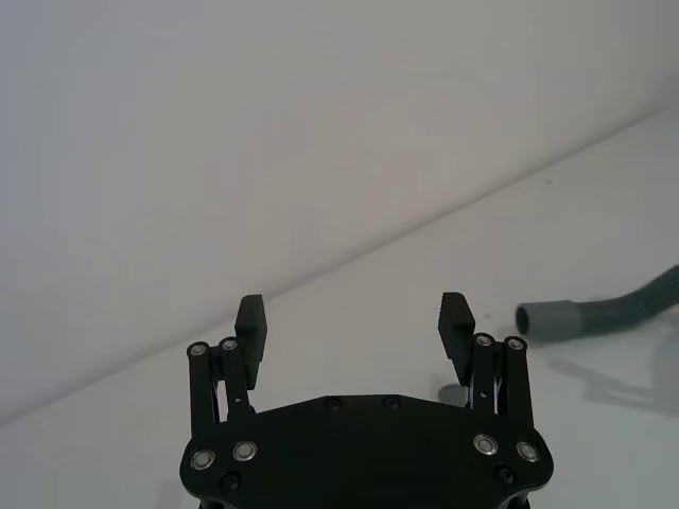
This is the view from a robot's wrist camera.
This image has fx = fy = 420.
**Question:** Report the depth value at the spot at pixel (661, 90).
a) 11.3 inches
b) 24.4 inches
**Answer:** b) 24.4 inches

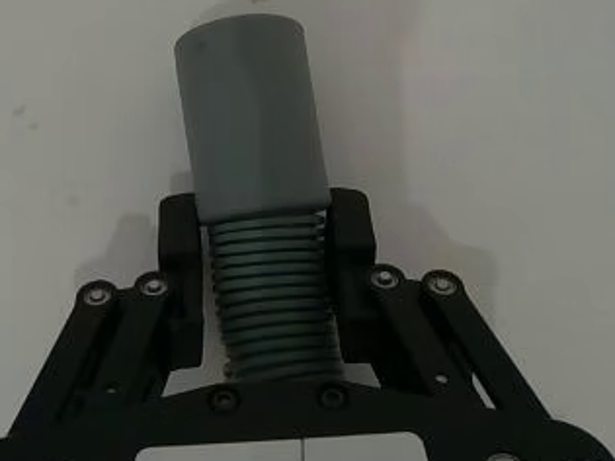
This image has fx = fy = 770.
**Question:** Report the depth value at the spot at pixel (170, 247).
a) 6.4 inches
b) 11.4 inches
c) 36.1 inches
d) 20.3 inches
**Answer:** a) 6.4 inches

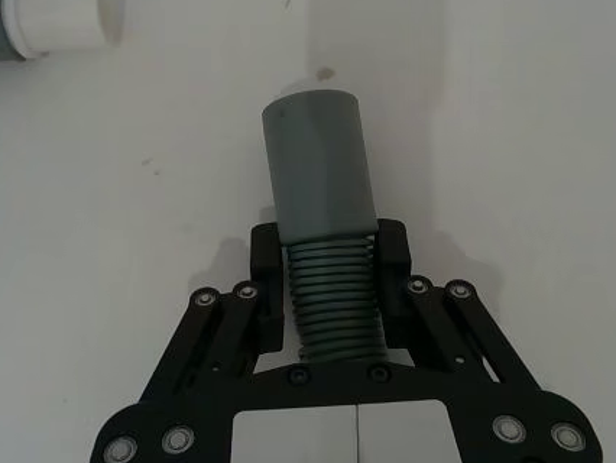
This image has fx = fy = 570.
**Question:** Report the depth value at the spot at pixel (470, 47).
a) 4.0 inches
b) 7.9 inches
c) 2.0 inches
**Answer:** b) 7.9 inches

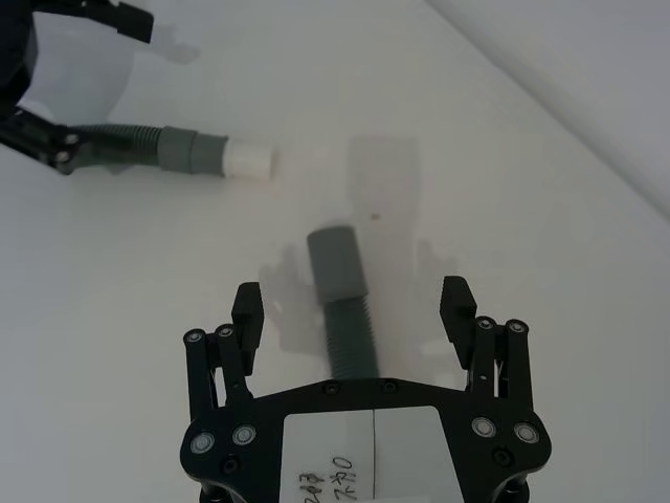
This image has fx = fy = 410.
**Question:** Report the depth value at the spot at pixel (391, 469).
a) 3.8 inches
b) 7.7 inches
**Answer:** a) 3.8 inches

